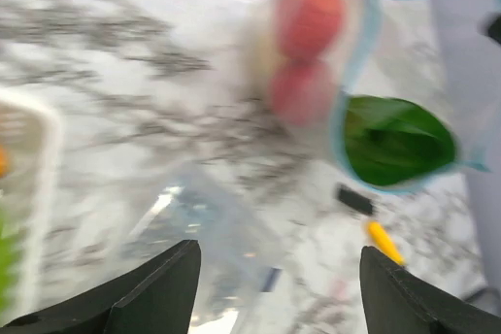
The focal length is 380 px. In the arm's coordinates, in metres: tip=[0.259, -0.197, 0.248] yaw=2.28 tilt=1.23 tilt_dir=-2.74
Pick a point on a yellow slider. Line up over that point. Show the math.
Yellow slider: pixel (378, 232)
Spot straight below the gripper: (108, 280)
Gap right in the picture ≈ 0.350 m
Gap up in the picture ≈ 0.079 m
Picture right, in the arm's axes = (cos(yaw), sin(yaw)) = (cos(2.28), sin(2.28)) = (-0.651, 0.759)
Picture up, in the arm's axes = (-sin(yaw), cos(yaw)) = (-0.759, -0.651)
Move = gap right × picture right + gap up × picture up = 0.350 × (-0.651, 0.759) + 0.079 × (-0.759, -0.651) = (-0.288, 0.214) m
New position = tip + move = (0.259, -0.197) + (-0.288, 0.214) = (-0.029, 0.017) m
Length of the move = √((-0.288)² + 0.214²) = 0.359 m
Already lined up (within 0.02 m)? 0.359 ≥ 0.02, so no
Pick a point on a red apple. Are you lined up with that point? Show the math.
Red apple: pixel (311, 11)
Spot straight below the gripper: (108, 280)
Gap right in the picture ≈ 0.095 m
Gap up in the picture ≈ 0.220 m
Picture right, in the arm's axes = (cos(yaw), sin(yaw)) = (cos(2.28), sin(2.28)) = (-0.651, 0.759)
Picture up, in the arm's axes = (-sin(yaw), cos(yaw)) = (-0.759, -0.651)
Move = gap right × picture right + gap up × picture up = 0.095 × (-0.651, 0.759) + 0.220 × (-0.759, -0.651) = (-0.229, -0.071) m
New position = tip + move = (0.259, -0.197) + (-0.229, -0.071) = (0.030, -0.268) m
Length of the move = √((-0.229)² + (-0.071)²) = 0.240 m
Lined up (within 0.02 m)? 0.240 ≥ 0.02, so no
